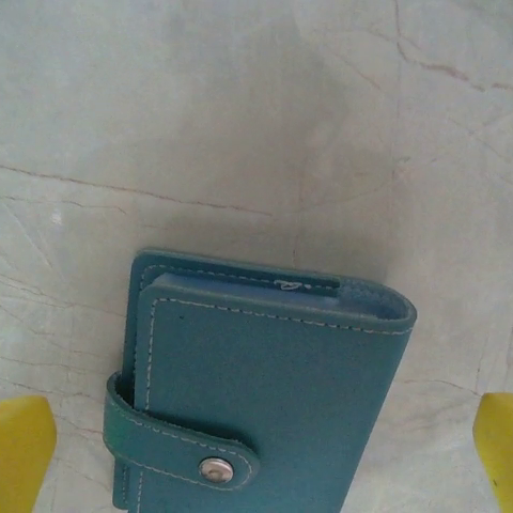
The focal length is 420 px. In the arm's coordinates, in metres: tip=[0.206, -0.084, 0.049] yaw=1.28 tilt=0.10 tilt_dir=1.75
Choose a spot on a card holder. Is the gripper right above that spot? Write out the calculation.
Card holder: at (246, 395)
Going straight down, the gripper lands at: (257, 369)
Offset right in the image ≈ -0.002 m
Offset up in the image ≈ -0.009 m
Image right, in the arm's axes = (cos(yaw), sin(yaw)) = (cos(1.28), sin(1.28)) = (0.287, 0.958)
Image up, in the arm's axes = (-sin(yaw), cos(yaw)) = (-0.958, 0.287)
Move = offset right × image right + offset up × image up = -0.002 × (0.287, 0.958) + (-0.009) × (-0.958, 0.287) = (0.008, -0.004) m
Goal = tip + move = (0.206, -0.084) + (0.008, -0.004) = (0.214, -0.088) m
Distance to move = √(0.008² + (-0.004)²) = 0.009 m
Lined up (within 0.02 m)? 0.009 < 0.02, so yes
